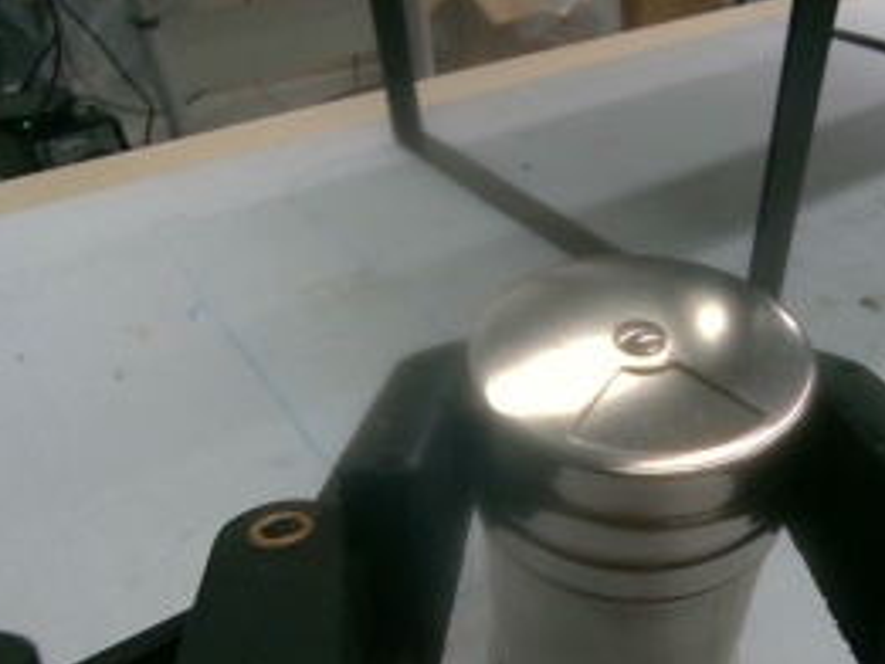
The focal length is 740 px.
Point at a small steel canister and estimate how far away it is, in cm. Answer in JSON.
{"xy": [645, 364], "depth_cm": 7.3}
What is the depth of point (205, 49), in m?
1.440
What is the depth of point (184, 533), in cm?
17.1
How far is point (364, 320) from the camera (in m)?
0.235
